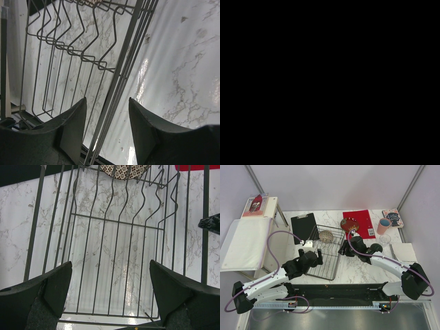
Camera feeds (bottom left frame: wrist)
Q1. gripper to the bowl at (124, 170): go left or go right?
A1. Right.

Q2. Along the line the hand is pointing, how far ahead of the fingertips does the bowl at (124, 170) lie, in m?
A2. 0.237 meters more.

